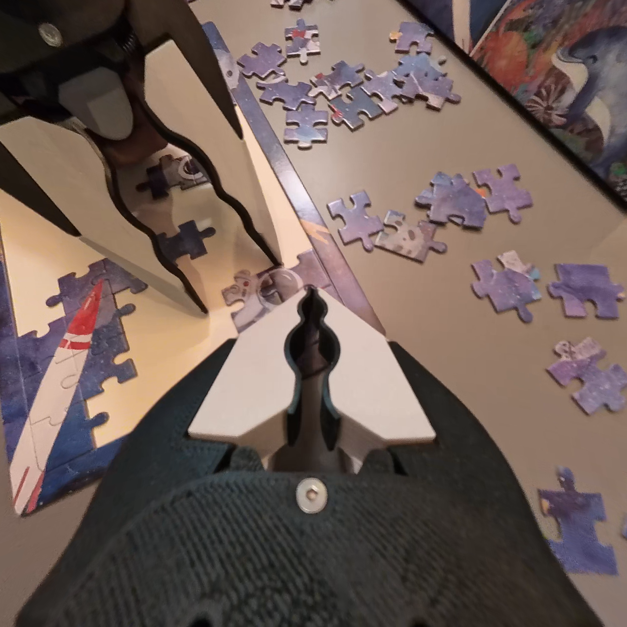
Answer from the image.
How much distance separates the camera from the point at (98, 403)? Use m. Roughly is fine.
0.15 metres.

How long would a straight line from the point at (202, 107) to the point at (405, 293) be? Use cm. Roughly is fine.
14 centimetres.

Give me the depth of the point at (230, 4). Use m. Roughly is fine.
0.23 metres.

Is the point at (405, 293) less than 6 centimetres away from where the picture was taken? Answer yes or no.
No.

